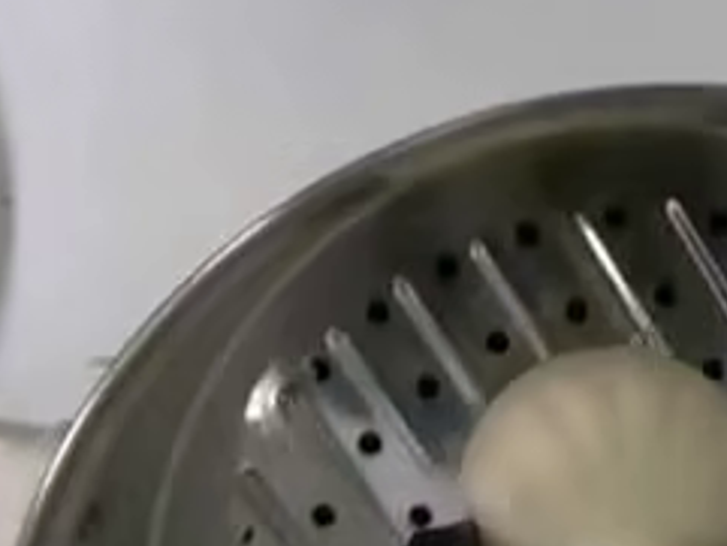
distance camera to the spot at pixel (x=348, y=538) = 28.6 cm
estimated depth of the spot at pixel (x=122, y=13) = 42.8 cm
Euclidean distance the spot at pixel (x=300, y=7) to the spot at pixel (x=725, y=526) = 28.2 cm
